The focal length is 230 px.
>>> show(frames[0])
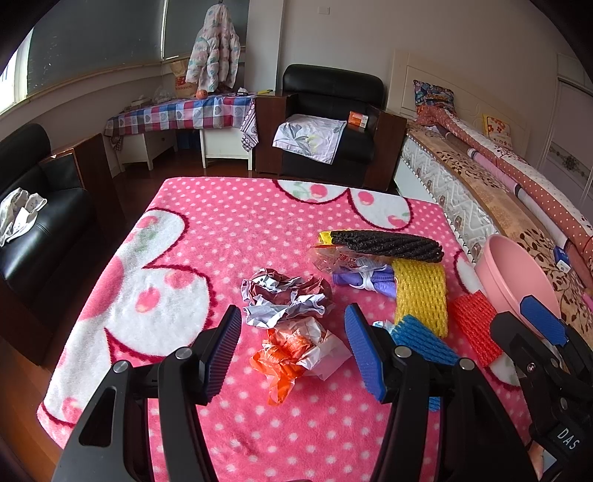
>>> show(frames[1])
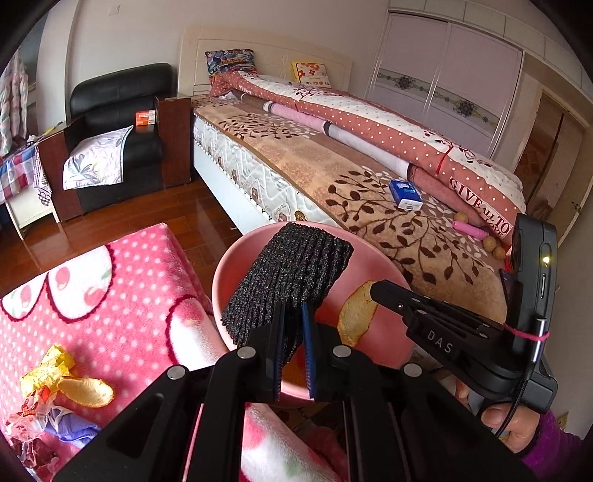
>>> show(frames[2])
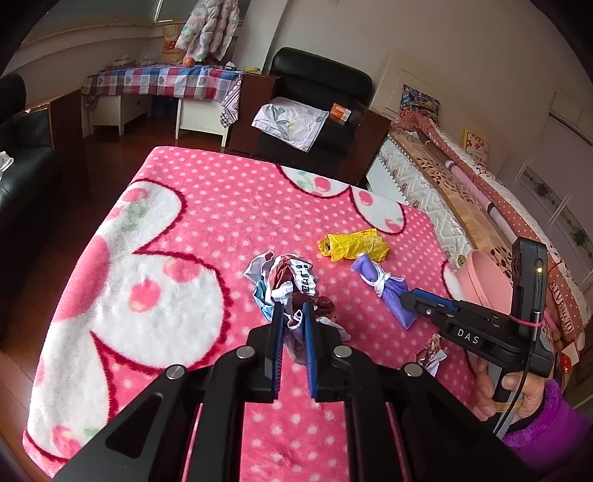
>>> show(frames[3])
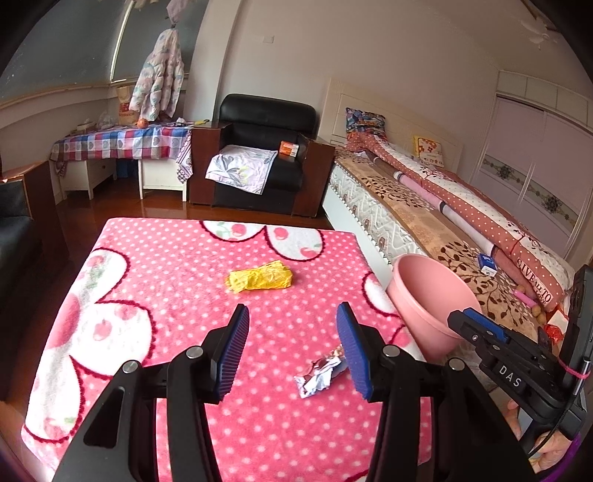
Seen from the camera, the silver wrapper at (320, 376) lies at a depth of 20.8 centimeters.
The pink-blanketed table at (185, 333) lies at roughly 23.7 centimeters from the camera.
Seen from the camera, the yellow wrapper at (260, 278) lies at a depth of 31.9 centimeters.
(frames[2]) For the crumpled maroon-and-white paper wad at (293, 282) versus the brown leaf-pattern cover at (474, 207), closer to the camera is the crumpled maroon-and-white paper wad.
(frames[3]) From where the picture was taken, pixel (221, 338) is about 8.7 centimeters away.
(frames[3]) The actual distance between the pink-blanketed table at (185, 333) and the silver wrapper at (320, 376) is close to 16.2 centimeters.
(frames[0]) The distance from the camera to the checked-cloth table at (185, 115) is 119.5 centimeters.
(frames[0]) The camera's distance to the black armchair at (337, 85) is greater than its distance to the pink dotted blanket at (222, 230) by 111.5 centimeters.
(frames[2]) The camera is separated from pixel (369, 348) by 19.8 centimeters.
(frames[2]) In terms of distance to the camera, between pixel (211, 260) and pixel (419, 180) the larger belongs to pixel (419, 180).
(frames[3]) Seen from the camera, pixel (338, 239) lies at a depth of 47.6 centimeters.
